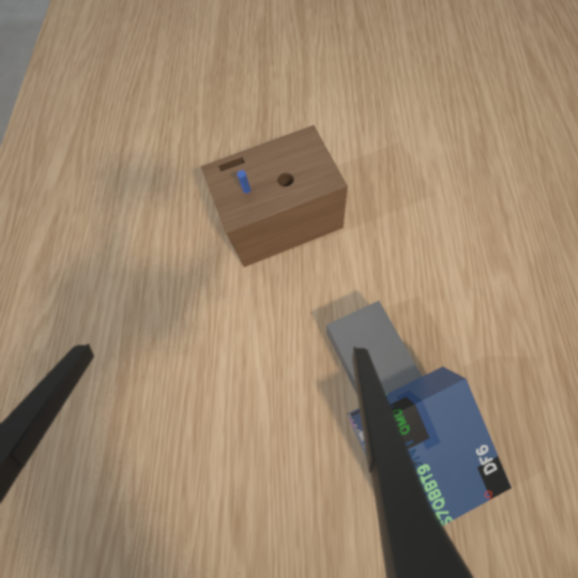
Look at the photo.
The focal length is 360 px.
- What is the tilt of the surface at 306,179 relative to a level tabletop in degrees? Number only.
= 0
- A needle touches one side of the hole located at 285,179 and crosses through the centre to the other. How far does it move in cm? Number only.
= 1.4
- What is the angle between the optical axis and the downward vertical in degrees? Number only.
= 20
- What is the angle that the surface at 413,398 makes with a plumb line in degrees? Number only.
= 25
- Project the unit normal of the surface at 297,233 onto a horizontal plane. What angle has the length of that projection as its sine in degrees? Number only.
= 90
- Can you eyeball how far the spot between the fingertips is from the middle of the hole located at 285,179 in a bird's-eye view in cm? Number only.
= 17.1
